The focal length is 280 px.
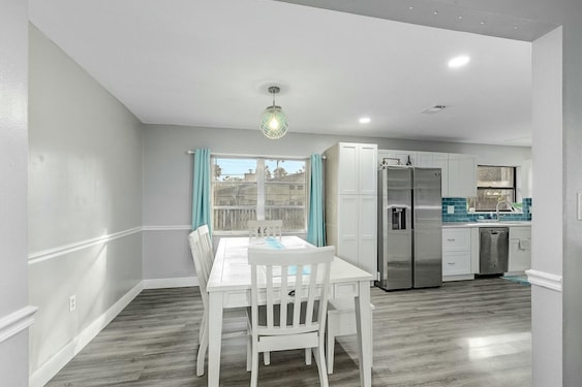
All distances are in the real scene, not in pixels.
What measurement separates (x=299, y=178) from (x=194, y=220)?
5.95 feet

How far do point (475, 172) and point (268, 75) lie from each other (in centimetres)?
436

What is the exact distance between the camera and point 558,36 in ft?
4.23

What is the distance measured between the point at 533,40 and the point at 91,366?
138 inches

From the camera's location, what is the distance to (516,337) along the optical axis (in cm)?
263

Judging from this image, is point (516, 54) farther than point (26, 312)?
Yes

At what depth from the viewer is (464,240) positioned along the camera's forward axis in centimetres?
471

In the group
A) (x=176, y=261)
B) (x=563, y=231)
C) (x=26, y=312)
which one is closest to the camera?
(x=26, y=312)

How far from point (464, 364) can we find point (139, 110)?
14.2ft

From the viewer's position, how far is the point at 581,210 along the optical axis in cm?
126

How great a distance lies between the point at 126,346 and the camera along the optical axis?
94.3 inches

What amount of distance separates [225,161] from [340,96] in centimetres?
219

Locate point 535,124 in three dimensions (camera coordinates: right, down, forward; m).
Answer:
(1.18, -0.33, 1.36)

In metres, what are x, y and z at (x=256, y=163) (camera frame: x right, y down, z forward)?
(-0.56, -0.49, 4.57)

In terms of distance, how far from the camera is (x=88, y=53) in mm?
2172

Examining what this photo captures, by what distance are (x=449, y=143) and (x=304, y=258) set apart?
4.98m

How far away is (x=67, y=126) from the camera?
2.21m

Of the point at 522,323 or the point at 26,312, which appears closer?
the point at 26,312

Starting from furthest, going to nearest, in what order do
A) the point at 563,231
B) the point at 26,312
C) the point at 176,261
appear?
the point at 176,261 → the point at 563,231 → the point at 26,312

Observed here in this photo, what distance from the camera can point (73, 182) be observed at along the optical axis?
231cm

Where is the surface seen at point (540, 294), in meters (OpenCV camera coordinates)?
(1.19, 0.49, 1.33)

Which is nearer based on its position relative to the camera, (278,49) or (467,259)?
(278,49)

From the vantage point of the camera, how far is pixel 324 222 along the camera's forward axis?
4.60 meters
